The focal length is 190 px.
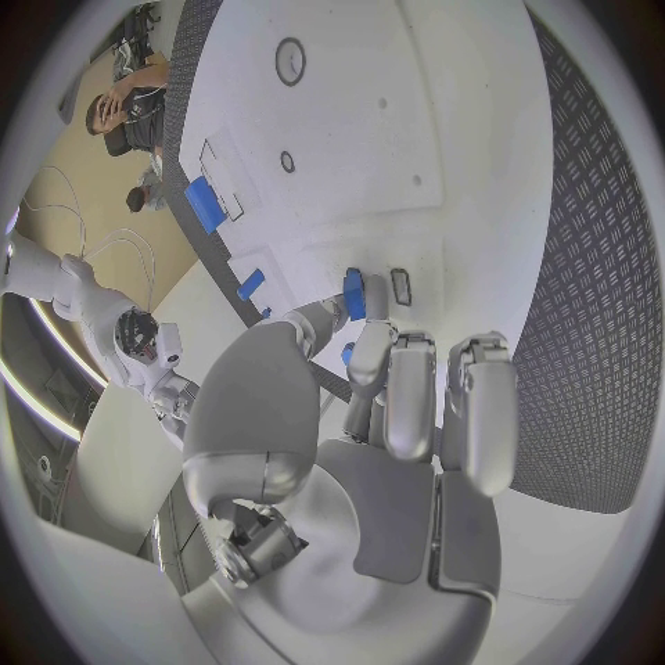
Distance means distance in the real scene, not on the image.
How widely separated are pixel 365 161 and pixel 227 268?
384mm

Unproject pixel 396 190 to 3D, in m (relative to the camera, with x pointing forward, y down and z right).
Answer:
(0.076, -0.055, 0.029)

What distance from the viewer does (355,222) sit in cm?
10.8

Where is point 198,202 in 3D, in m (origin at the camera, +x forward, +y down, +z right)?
(0.173, -0.132, -0.169)

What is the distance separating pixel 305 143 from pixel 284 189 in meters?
0.041

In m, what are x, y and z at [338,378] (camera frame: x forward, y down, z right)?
(0.376, 0.070, 0.007)

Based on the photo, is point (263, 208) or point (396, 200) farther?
point (263, 208)

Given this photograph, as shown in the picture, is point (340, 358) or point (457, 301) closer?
point (457, 301)

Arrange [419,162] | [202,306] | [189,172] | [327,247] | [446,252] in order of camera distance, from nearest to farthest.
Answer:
1. [419,162]
2. [446,252]
3. [327,247]
4. [189,172]
5. [202,306]

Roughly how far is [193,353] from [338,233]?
153.3 cm

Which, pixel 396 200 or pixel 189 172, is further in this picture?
pixel 189 172

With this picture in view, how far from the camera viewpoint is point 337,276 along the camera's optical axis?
5.93 inches

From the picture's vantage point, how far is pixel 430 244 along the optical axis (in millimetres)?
87

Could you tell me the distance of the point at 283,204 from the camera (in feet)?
0.440

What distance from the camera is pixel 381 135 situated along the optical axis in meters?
0.062

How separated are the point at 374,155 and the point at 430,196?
29 mm

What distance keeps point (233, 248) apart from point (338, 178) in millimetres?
243

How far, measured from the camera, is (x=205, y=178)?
16.7 centimetres

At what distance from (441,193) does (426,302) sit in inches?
2.27

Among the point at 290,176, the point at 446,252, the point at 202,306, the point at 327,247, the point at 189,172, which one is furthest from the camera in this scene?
the point at 202,306

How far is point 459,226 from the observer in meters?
0.072

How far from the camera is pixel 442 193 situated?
66 mm

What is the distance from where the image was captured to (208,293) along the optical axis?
1238 millimetres
